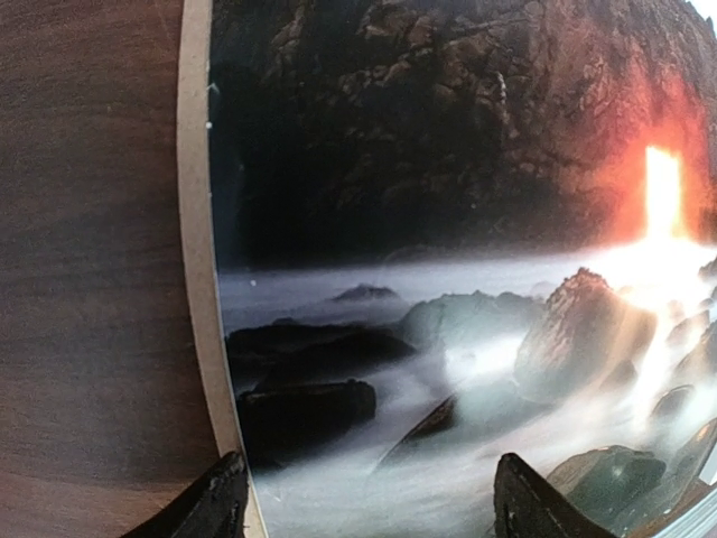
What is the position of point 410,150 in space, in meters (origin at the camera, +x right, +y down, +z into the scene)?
(0.010, -0.030, 0.083)

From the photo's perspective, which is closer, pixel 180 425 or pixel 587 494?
pixel 180 425

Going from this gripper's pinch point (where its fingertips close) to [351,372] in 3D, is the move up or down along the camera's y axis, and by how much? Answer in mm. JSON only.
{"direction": "up", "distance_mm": 30}

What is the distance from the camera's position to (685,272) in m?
0.12

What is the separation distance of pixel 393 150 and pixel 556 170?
48mm

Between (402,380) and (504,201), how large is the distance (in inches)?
2.13

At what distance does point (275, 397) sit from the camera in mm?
90

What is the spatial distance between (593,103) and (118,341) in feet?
0.48

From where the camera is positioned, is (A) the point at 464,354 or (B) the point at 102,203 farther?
(A) the point at 464,354

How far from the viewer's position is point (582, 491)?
0.451 ft

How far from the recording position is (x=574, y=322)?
0.11m

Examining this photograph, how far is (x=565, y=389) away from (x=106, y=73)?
0.528 feet

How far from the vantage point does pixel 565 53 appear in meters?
0.09

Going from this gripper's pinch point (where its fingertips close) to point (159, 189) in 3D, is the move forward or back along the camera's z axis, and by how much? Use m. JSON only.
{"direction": "back", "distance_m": 0.021}

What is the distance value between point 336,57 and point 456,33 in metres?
0.03

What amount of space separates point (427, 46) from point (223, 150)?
0.05 m

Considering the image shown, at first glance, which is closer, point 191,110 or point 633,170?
point 191,110

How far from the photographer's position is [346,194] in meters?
0.08

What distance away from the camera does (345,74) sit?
75mm

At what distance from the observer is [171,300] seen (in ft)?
0.26

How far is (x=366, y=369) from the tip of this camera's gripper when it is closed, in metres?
0.03

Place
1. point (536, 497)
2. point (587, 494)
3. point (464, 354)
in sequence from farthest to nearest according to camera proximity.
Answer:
point (587, 494), point (464, 354), point (536, 497)

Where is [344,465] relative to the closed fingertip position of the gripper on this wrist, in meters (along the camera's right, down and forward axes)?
(-0.008, 0.001, 0.008)

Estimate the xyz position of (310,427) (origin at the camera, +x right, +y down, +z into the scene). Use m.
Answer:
(-0.015, 0.039, 0.095)

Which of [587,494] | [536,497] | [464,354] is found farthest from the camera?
[587,494]

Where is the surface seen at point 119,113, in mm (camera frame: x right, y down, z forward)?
(-55, -37, 66)

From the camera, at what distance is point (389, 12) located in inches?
2.89
